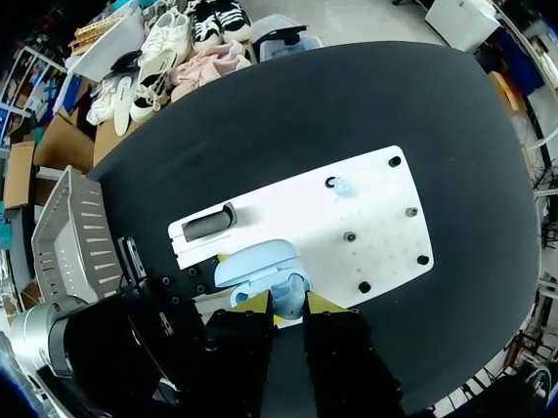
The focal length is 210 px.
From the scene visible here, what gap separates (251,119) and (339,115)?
0.350ft

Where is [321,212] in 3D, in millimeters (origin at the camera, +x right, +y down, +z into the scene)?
(44, 3, 212)

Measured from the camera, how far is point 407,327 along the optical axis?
204 millimetres

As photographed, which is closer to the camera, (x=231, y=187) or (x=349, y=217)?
(x=349, y=217)

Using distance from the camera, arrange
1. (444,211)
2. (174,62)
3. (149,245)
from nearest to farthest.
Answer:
(444,211)
(149,245)
(174,62)

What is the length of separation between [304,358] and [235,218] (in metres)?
0.201

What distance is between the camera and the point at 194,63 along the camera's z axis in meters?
0.437

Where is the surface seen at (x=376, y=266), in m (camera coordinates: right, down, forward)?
(0.107, 0.063, 0.203)

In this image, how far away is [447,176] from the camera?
20.5 cm

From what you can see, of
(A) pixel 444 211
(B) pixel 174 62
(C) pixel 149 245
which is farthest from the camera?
(B) pixel 174 62

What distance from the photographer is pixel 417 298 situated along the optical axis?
0.670 ft

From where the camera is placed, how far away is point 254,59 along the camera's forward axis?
59.4cm

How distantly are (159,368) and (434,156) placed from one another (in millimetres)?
358

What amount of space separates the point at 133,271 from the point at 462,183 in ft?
1.232

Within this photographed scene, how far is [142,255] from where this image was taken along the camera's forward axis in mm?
244

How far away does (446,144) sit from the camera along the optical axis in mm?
207

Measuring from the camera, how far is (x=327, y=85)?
227 mm

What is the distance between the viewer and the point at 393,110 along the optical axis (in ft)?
0.711

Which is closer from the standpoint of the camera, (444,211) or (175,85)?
(444,211)

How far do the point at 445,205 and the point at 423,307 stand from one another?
13.9 centimetres

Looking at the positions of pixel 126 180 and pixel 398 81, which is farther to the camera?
pixel 126 180

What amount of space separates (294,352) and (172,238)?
210mm

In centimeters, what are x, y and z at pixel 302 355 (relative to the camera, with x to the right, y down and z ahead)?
(2.8, 18.7, 21.5)
